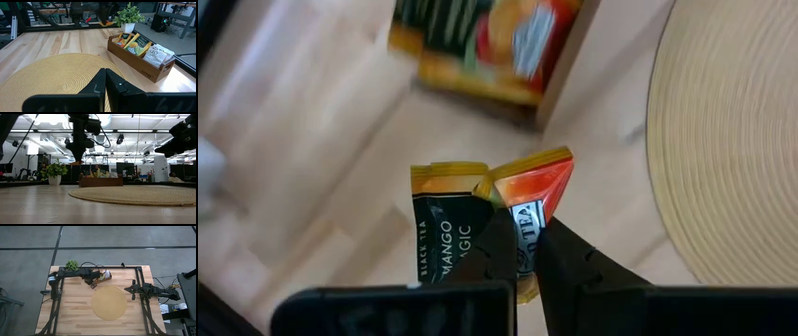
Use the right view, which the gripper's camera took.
- Depth of the dark-labelled yellow paper tea sachet @ column 443, row 224 from the viewer, in centimetres?
- 11.5cm
- Can you tell how far the orange-red sachet @ column 528, row 190 is from the camera, in centimetres?
- 9.7cm
- Distance of point column 293, row 269 from the lens, in centimetres?
- 27.5cm
- Please report the distance between the lens and point column 304, row 245. Measure in centimetres.
- 26.7cm
- I need to know which is nearer the camera, point column 472, row 220 or point column 345, row 252.
- point column 472, row 220
- How much distance separates the camera from point column 618, row 27, in centimetres?
- 19.4cm
